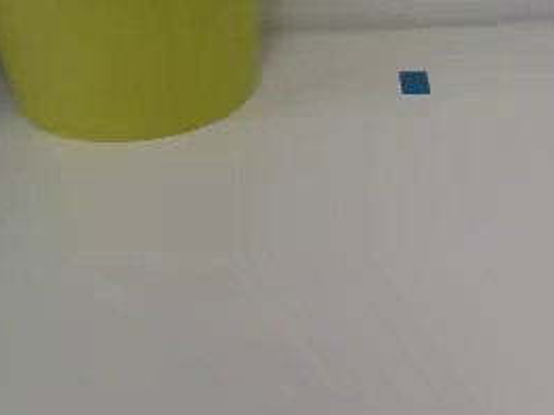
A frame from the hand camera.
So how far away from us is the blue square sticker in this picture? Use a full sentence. The blue square sticker has a depth from the camera of 21.9 in.
